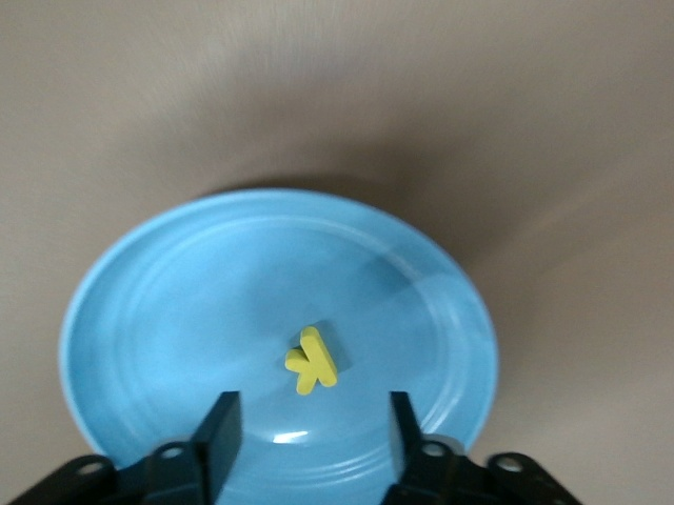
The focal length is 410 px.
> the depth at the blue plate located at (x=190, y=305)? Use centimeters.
Maybe 18.7cm.
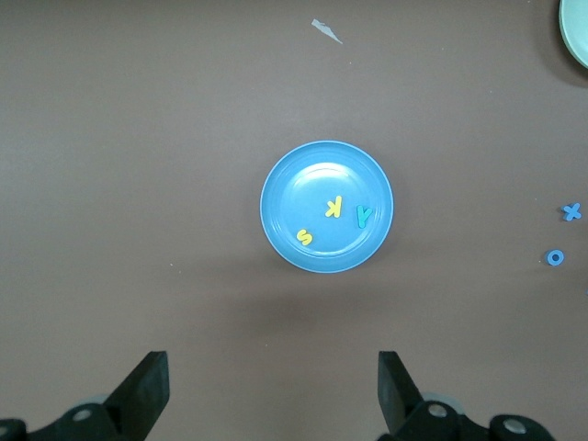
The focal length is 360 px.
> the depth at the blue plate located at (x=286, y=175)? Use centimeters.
Maybe 53.6cm.
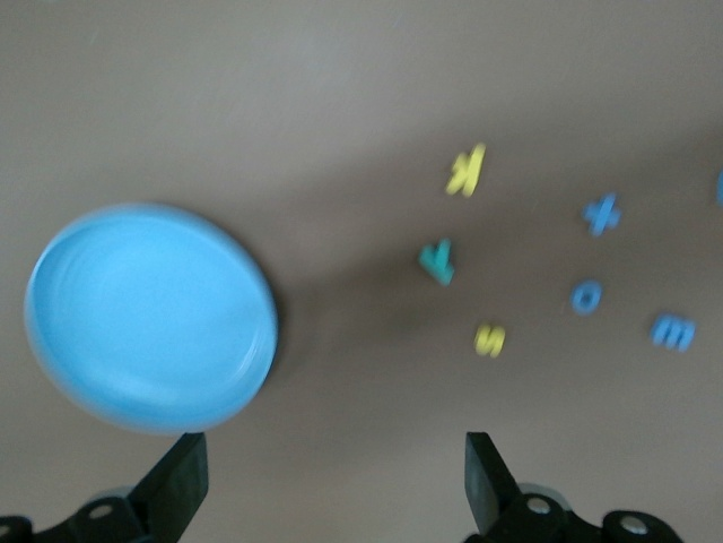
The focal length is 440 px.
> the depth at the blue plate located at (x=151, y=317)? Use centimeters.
Maybe 37.3cm.
